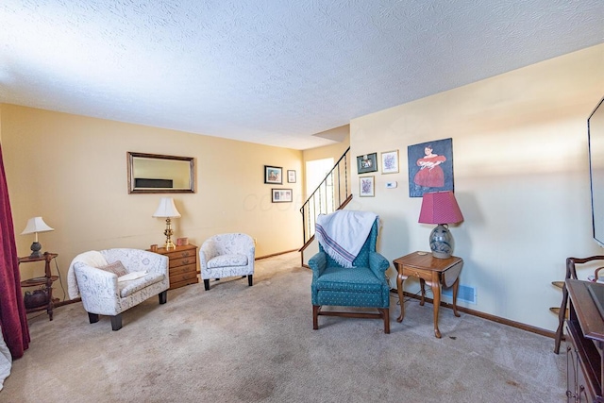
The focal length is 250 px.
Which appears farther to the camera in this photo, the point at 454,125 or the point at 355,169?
the point at 355,169

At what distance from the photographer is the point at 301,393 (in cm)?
160

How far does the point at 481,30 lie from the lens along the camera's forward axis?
5.68 ft

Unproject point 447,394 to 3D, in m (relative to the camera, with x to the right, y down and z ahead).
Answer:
(0.91, 1.21, 1.56)

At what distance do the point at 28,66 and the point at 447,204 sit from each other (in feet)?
12.5

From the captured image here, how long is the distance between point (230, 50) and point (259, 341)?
243 centimetres

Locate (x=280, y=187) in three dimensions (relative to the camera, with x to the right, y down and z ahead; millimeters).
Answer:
(-477, -318, 5605)

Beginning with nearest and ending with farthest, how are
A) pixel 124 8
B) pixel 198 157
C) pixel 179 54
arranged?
pixel 124 8
pixel 179 54
pixel 198 157

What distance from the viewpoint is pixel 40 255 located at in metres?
2.71

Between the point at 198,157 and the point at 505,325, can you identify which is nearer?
the point at 505,325

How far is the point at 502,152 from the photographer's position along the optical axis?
2.40m

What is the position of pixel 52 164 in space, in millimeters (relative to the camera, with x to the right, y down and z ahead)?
(-3080, -454, 3078)

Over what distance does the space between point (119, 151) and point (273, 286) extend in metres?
2.93

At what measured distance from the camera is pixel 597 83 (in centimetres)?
196

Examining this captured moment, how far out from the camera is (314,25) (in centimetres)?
167

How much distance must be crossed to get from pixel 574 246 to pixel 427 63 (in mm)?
1954

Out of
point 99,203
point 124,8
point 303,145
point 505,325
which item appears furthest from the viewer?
point 303,145

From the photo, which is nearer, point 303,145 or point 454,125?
point 454,125

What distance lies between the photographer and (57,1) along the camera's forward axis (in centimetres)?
141

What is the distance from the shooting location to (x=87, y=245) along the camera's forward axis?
10.8 ft

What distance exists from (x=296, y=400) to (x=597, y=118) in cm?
265

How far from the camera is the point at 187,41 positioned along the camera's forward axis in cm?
181

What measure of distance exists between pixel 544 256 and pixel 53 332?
4602 mm
